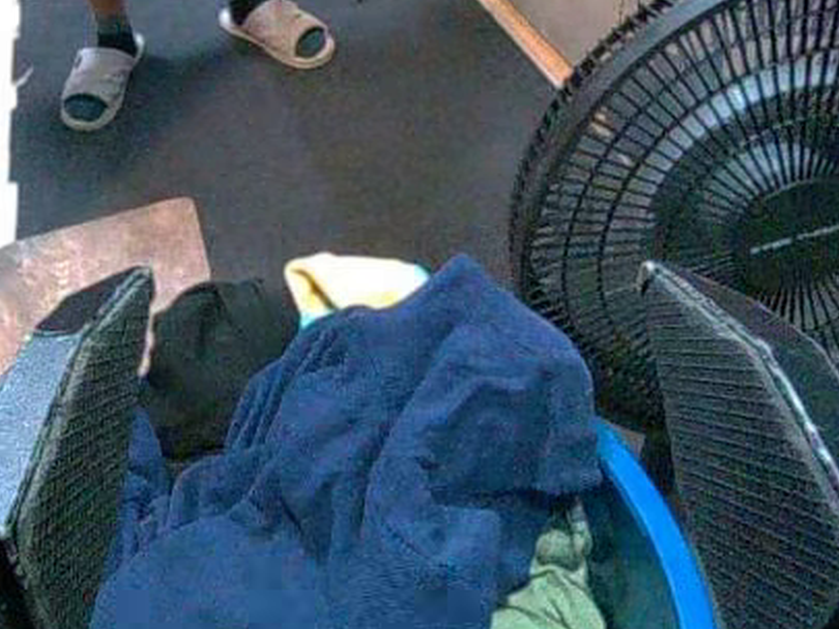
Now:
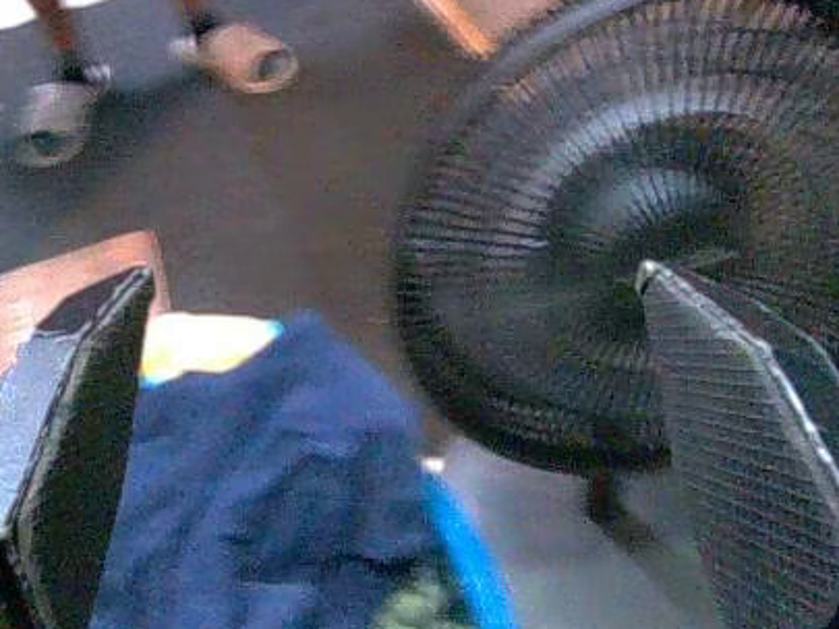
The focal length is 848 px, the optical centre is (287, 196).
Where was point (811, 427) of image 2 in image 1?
on the gripper
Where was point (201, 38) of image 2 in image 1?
[241, 10]
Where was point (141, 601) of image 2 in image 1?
[321, 521]
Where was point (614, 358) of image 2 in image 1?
hidden
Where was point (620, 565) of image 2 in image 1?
hidden
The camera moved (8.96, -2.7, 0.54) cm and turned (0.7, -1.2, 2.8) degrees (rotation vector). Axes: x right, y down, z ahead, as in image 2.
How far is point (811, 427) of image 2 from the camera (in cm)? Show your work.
Match in image 1: it moves with the camera, so can't triangulate
Estimated depth ≈ 7.5 cm
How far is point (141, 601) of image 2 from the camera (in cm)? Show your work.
Match in image 1: (321, 521)
Lens distortion: small
Corrected for the turn = (321, 521) rotated by (-0.7, 1.2, -2.8) degrees = (355, 531)
Disparity in x = 355 - 141 = 214 px
Pixels from centre = 355 - 287 = 68 px
Depth = (focal length × move right - pixels from centre × move ahead) / disparity = (848 × 8.96 - 68 × 0.54) / 214 = (7598.08 - 36.72) / 214 = 7561.36 / 214 = 35.3 cm
